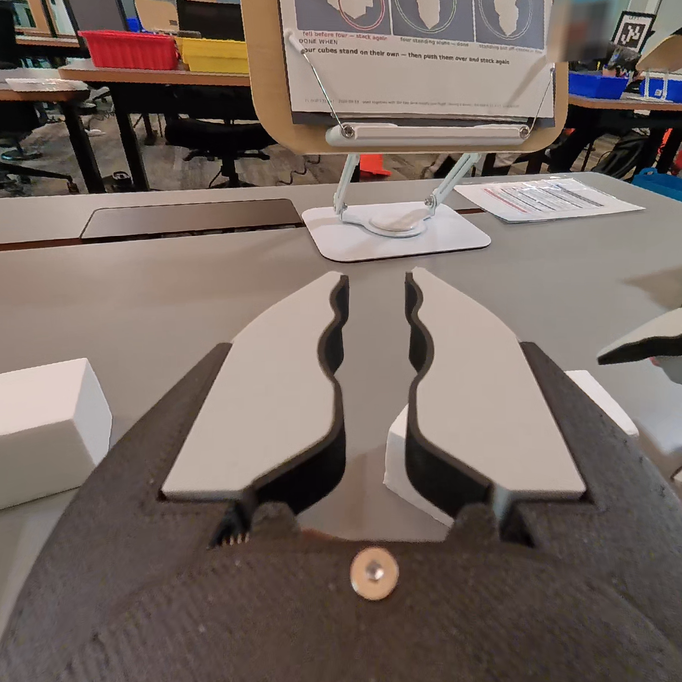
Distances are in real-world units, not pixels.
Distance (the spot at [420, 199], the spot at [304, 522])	54.0 centimeters
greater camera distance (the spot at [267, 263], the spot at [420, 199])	the spot at [420, 199]
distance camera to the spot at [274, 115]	33.9 centimeters
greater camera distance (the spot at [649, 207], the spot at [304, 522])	the spot at [649, 207]
